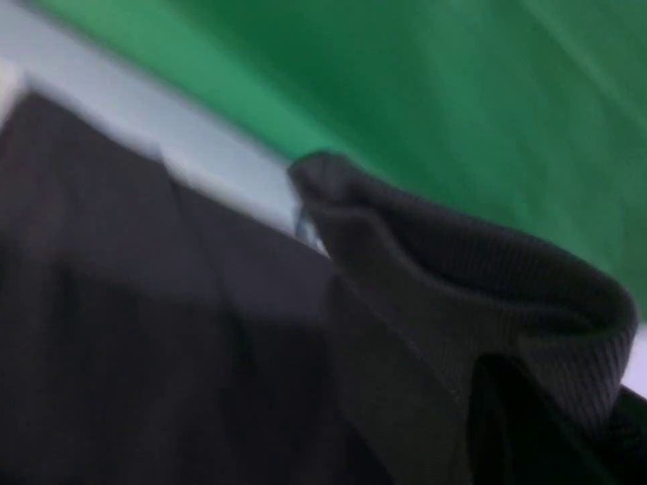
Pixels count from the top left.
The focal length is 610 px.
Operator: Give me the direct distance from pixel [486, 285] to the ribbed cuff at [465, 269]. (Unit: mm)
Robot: 5 mm.
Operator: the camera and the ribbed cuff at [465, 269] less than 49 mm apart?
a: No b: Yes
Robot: a: No
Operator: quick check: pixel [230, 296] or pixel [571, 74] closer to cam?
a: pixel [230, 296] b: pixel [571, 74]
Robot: b: pixel [571, 74]
